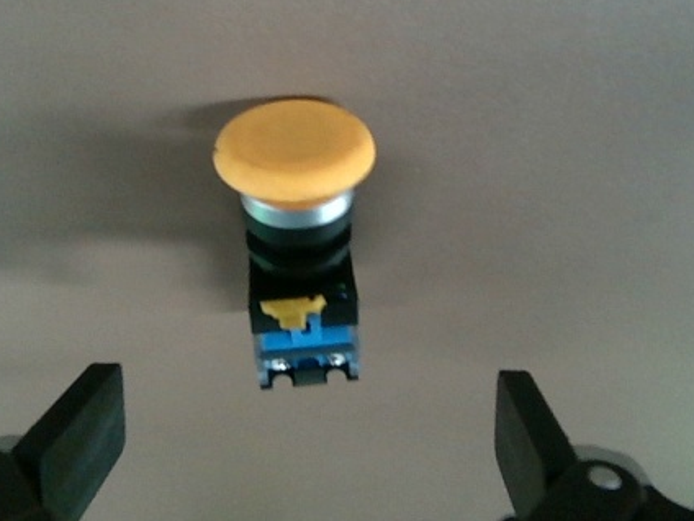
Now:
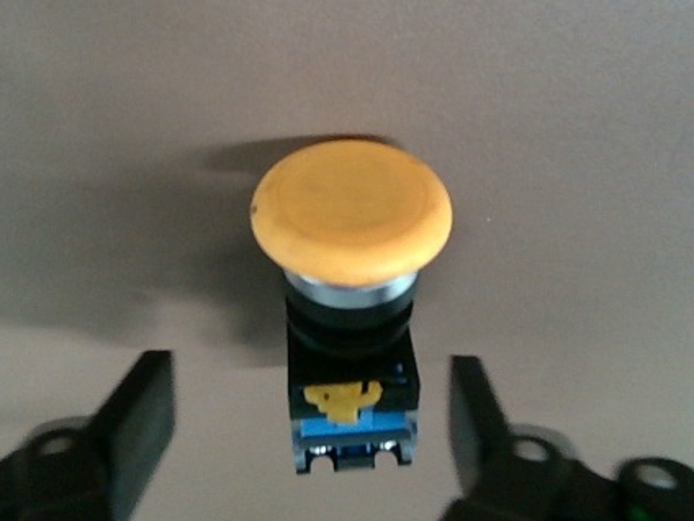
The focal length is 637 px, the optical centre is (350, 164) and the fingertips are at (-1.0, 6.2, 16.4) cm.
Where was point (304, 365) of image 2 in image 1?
[261, 284]
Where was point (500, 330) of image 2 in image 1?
[438, 272]
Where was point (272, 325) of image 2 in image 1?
[233, 267]
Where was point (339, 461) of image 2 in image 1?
[296, 375]
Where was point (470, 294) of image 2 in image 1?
[409, 238]
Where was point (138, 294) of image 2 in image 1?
[96, 237]
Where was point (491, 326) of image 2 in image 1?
[431, 269]
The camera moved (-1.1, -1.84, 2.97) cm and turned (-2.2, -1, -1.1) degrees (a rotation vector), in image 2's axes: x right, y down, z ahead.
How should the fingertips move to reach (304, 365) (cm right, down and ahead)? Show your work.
In image 1: (261, 284)
Lens distortion: small
With the camera's turn undone = (261, 284) rotated by (2.2, 1, 1.1) degrees = (271, 257)
Shift in y = 257 - 365 = -108 px
Pixels from centre = 257 - 164 = 93 px
Depth = (focal length * move down - pixels from centre * move ahead) / shift = (637 * (-1.84) - 93 * 2.97) / (-108) = (-1172.08 - 276.21) / (-108) = -1448.29 / (-108) = 13.4 cm
Right of the camera = (x - centre x) * depth / focal length = (304 - 350) * 13.4 / 637 = -1.0 cm
Down from the camera = (y - centre y) * depth / focal length = (365 - 164) * 13.4 / 637 = 4.2 cm
Offset = (right, down, depth) - fingertips = (-1.0, 4.2, 13.4) - (-1.0, 6.2, 16.4) = (0.0, -2.0, -3.0) cm
Would closing now pinch that exact spot? no
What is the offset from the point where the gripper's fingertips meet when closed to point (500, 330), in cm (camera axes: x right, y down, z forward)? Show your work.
In image 1: (438, 272)
Lens distortion: small
With the camera's turn undone = (438, 272) rotated by (2.2, 1, 1.1) degrees = (447, 249)
Shift in y = 249 - 330 = -81 px
Pixels from centre = 249 - 164 = 85 px
Depth = (focal length * move down - pixels from centre * move ahead) / shift = (637 * (-1.84) - 85 * 2.97) / (-81) = (-1172.08 - 252.45) / (-81) = -1424.53 / (-81) = 17.6 cm
Right of the camera = (x - centre x) * depth / focal length = (500 - 350) * 17.6 / 637 = 4.1 cm
Down from the camera = (y - centre y) * depth / focal length = (330 - 164) * 17.6 / 637 = 4.6 cm
Offset = (right, down, depth) - fingertips = (4.1, 4.6, 17.6) - (-1.0, 6.2, 16.4) = (5.1, -1.6, 1.2) cm
Would closing now pinch that exact spot? no
